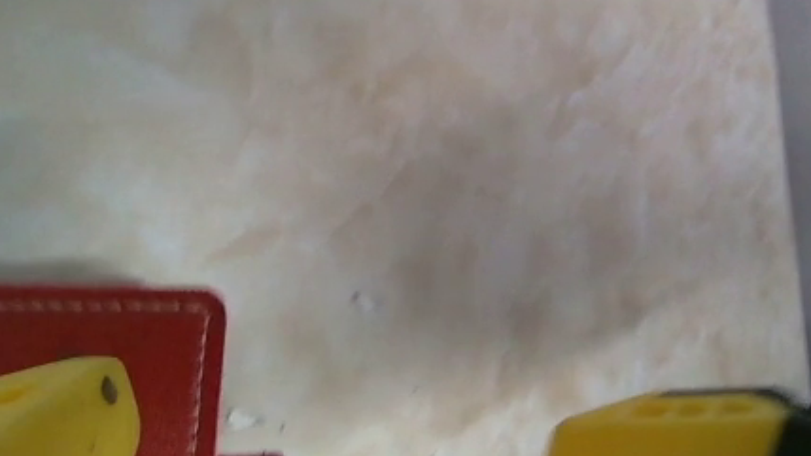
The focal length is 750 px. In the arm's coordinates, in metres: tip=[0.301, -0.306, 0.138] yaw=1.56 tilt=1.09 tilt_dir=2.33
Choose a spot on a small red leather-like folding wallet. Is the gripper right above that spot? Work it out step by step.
Small red leather-like folding wallet: at (176, 388)
Spot straight below the gripper: (220, 367)
Error right in the image ≈ -0.007 m
Error up in the image ≈ -0.003 m
Image right, in the arm's axes = (cos(yaw), sin(yaw)) = (cos(1.56), sin(1.56)) = (0.011, 1.000)
Image up, in the arm's axes = (-sin(yaw), cos(yaw)) = (-1.000, 0.011)
Move = error right × image right + error up × image up = -0.007 × (0.011, 1.000) + (-0.003) × (-1.000, 0.011) = (0.003, -0.007) m
New position = tip + move = (0.301, -0.306) + (0.003, -0.007) = (0.304, -0.313) m
Distance to move = √(0.003² + (-0.007)²) = 0.008 m
Lined up (within 0.02 m)? 0.008 < 0.02, so yes
